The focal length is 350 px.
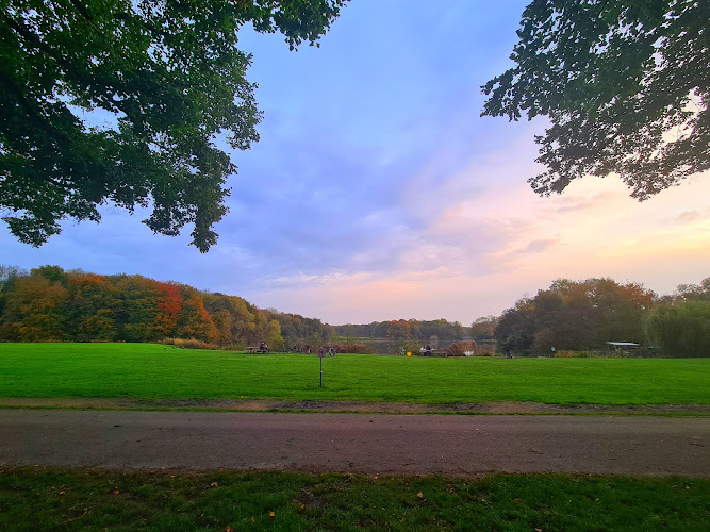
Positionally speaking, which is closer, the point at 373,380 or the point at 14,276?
the point at 373,380

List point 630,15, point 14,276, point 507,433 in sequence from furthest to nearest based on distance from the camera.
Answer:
1. point 14,276
2. point 507,433
3. point 630,15

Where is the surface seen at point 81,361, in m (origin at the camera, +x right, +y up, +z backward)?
(-15.92, -5.54, -20.20)

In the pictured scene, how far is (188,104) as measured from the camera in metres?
6.69

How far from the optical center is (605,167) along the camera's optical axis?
8.55 meters

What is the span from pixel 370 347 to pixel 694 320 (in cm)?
3360

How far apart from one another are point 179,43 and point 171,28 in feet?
1.08

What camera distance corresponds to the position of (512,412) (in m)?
9.24

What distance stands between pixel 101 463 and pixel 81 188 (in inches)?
215

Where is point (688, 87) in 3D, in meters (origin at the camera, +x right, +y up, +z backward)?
(6.11, 3.27, -6.36)

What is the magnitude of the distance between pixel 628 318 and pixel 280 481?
232ft

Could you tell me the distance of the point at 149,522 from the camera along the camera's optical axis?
368cm

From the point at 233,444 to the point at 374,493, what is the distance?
317 centimetres

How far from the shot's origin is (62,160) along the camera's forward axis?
6.85m

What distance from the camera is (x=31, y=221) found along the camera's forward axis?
861cm

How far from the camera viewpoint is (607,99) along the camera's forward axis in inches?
244

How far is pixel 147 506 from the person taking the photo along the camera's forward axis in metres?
4.02

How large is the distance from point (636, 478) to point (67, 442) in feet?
30.8

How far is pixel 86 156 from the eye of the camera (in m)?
6.67

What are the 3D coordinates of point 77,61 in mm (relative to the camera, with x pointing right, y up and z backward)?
(-4892, 3608, -6113)

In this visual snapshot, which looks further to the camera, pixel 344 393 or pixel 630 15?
pixel 344 393

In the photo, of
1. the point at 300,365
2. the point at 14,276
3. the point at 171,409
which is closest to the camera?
the point at 171,409

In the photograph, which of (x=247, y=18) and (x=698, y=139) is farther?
(x=698, y=139)
